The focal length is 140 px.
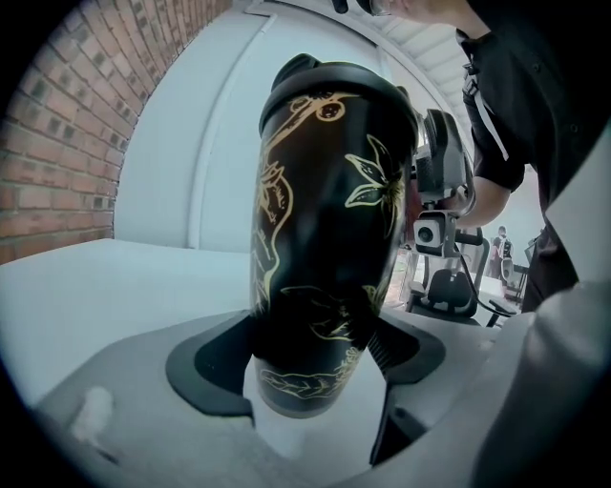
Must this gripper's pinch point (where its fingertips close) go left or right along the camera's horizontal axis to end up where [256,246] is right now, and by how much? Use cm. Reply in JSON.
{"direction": "left", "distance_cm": 3.6}

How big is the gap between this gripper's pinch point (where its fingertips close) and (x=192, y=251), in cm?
48.2

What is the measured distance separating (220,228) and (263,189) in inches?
20.51

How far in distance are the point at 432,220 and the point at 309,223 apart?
0.137m

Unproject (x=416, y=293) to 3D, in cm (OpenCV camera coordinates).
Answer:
(54.6, 26.6, 59.8)

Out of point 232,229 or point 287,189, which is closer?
point 287,189

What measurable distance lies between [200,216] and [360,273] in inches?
22.93

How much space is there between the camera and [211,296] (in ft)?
0.889

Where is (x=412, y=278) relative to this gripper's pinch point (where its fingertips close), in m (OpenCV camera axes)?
(1.248, 0.409, 1.362)

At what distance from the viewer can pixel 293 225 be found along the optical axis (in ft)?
0.211

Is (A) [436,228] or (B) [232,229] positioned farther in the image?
(B) [232,229]

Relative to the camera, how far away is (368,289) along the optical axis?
0.231 ft

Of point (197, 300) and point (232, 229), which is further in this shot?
point (232, 229)

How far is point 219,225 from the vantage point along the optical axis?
48.9cm

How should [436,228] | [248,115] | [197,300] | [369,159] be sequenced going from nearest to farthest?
[369,159], [436,228], [197,300], [248,115]

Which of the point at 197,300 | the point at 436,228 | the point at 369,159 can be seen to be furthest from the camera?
the point at 197,300

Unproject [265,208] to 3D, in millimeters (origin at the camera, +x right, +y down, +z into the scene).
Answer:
(-21, -16, 70)

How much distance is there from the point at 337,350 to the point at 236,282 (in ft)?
1.102

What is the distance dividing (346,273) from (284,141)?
70 millimetres

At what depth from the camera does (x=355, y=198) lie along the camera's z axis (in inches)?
2.39

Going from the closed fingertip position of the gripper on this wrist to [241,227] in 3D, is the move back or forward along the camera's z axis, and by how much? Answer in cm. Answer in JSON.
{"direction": "forward", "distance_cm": 41.0}

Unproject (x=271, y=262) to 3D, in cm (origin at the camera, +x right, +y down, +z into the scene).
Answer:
(-1.8, 1.1, 7.1)

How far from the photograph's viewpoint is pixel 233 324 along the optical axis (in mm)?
76

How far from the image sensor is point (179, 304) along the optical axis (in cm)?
21.7

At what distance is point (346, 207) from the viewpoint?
0.200ft

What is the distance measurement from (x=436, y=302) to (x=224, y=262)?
1249 millimetres

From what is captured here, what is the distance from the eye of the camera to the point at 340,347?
0.073 meters
